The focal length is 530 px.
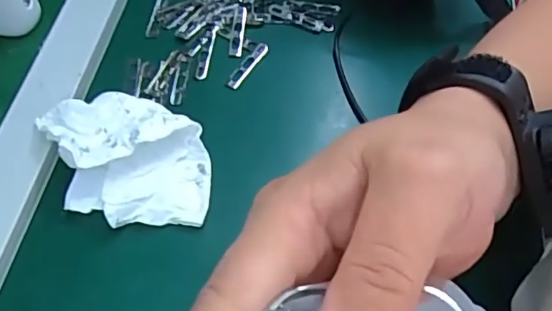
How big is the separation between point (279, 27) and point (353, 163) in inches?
10.46

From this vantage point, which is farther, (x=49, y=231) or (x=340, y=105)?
(x=340, y=105)

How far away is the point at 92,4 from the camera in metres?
0.424

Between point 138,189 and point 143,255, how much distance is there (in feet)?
0.138

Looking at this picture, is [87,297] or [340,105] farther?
[340,105]

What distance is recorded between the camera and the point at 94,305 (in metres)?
0.275

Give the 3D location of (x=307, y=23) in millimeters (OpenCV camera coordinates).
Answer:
(23, -99, 396)

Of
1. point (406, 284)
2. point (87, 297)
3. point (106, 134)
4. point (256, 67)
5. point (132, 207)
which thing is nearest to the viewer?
point (406, 284)

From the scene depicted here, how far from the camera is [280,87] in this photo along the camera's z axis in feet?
1.217

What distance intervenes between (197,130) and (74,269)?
0.108m

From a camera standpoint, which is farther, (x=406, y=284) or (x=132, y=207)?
(x=132, y=207)

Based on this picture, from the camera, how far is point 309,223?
0.483 feet

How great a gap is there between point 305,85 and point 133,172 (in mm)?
131

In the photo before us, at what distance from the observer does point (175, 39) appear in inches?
15.40

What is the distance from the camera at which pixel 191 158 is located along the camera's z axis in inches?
13.01

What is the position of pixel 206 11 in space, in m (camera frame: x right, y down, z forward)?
(-0.052, -0.109, 0.403)

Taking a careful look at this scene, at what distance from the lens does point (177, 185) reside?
12.62 inches

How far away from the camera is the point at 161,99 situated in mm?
362

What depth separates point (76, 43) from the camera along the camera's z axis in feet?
1.362

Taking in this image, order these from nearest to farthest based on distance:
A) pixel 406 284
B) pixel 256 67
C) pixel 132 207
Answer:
1. pixel 406 284
2. pixel 132 207
3. pixel 256 67

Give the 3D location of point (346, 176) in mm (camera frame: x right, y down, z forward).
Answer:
(20, 6, 149)

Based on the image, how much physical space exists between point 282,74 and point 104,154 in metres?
0.136
